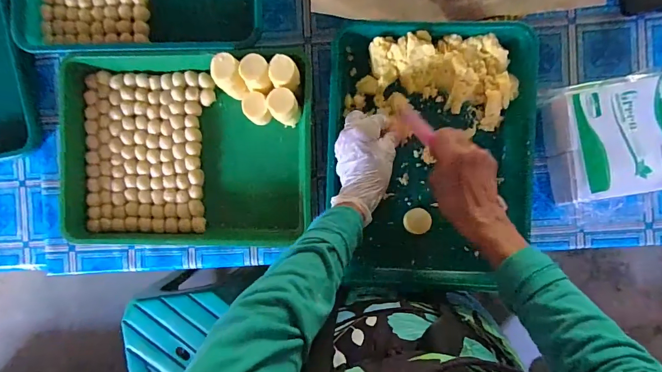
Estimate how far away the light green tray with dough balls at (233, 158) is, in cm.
55.1
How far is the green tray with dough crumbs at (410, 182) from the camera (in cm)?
53.7
